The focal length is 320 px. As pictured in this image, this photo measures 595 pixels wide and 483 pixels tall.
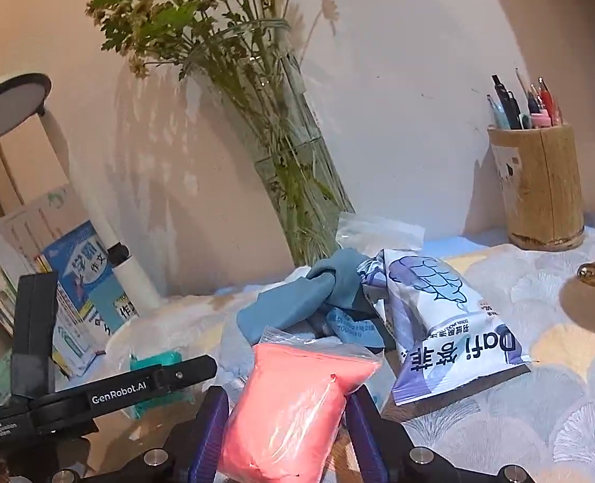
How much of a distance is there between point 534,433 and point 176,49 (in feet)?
1.35

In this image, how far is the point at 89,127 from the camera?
45.4cm

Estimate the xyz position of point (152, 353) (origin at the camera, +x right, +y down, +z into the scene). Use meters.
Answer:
(-0.182, 0.133, 0.353)

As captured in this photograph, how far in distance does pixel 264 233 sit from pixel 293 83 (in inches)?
8.40

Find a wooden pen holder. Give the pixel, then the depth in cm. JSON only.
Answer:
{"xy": [538, 186], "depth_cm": 22.9}

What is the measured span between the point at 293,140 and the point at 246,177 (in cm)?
11.9

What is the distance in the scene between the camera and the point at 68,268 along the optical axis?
0.43 meters

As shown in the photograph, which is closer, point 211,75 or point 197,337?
point 211,75

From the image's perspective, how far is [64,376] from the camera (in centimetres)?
40.4

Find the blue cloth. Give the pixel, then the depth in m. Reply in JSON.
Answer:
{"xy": [307, 296], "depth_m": 0.209}

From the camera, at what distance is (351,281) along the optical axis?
0.21 meters

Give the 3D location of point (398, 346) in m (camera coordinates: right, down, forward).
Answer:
(0.062, 0.062, 0.181)

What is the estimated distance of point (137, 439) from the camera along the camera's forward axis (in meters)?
0.21

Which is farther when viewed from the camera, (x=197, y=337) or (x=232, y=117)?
(x=197, y=337)

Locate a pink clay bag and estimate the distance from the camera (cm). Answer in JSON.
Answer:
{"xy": [290, 421], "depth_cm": 9.5}

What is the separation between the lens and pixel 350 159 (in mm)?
367

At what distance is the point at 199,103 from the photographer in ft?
1.27

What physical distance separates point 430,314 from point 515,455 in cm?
9.0

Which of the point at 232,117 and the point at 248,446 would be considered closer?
the point at 248,446

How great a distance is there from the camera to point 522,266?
0.23 meters
